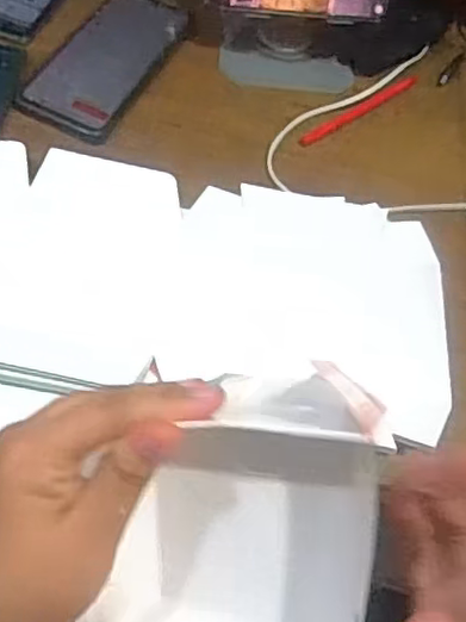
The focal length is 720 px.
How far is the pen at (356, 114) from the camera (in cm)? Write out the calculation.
Edges: (299, 144), (415, 78)
True size across the line of sight ≈ 11.0 cm
Size in pixels = √((415 - 299)² + (144 - 78)²) = 133 px
Depth = focal length · true size / size in pixels = 720 · 11.0 / 133 = 59.5 cm
